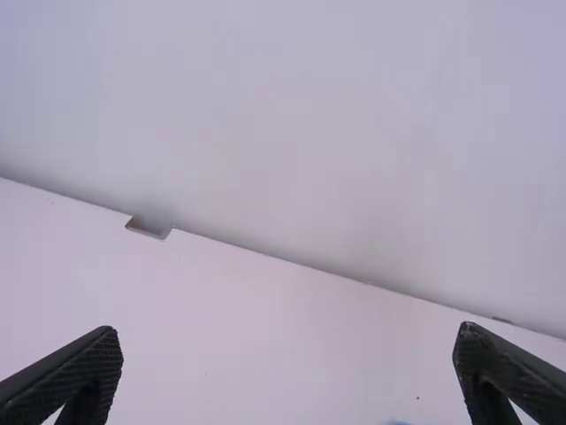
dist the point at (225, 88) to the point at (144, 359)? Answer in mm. My estimate is 329 mm.
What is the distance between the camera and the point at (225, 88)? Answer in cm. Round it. Roughly 43 cm from the viewpoint.
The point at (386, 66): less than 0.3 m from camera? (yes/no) no
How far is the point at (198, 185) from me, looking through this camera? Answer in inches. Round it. Maybe 20 in.
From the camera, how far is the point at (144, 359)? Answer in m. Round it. I'd say 0.38 m.
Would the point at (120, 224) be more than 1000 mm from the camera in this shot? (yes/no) no
